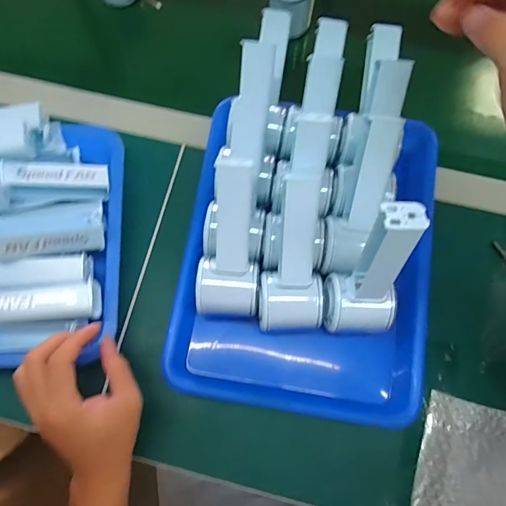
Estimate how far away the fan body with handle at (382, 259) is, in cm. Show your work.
Edges: (397, 201), (347, 332)
Physical size ≈ 12.1 cm
Size in pixels = √((397 - 347)² + (332 - 201)²) = 140 px
Focal length ≈ 400 px
Depth = focal length · physical size / size in pixels = 400 · 12.1 / 140 = 34.6 cm
